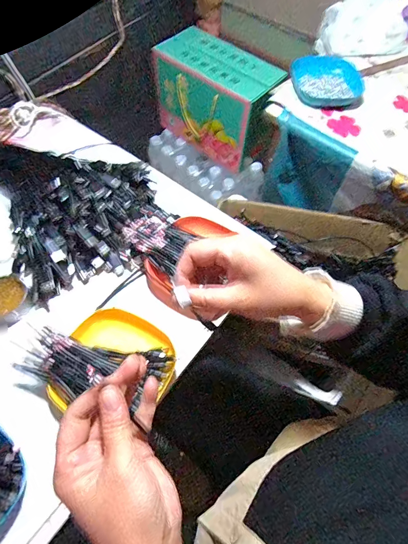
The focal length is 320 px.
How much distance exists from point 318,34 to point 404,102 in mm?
240

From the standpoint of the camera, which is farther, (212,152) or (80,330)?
(212,152)

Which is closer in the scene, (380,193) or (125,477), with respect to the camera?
(125,477)

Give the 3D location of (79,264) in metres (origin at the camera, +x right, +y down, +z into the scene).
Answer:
(-0.187, -0.012, 0.480)

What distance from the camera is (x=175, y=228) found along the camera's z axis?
48.7 cm

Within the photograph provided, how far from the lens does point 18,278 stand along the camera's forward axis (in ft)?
1.54

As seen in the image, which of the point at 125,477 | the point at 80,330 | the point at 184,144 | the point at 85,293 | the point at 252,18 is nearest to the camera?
the point at 125,477

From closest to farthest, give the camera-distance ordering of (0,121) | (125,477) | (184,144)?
(125,477)
(0,121)
(184,144)

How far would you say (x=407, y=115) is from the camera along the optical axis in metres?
0.63

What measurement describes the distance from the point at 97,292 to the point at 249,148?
0.64 metres

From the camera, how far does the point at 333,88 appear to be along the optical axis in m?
0.66

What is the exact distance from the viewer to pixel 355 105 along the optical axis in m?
0.63

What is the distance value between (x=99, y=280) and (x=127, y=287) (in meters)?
0.05

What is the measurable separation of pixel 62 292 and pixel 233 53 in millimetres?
762

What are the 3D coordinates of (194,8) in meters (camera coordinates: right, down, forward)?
(-0.025, -0.698, 0.848)

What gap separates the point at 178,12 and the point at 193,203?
630 mm

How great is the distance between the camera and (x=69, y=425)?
0.24 m

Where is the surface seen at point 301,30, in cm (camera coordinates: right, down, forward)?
(22.7, -56.0, 74.2)

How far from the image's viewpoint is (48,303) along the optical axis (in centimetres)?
46.3

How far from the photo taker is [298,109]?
0.64 meters

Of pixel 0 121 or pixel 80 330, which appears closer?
pixel 80 330

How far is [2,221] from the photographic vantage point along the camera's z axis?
521mm

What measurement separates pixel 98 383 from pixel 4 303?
0.29 metres
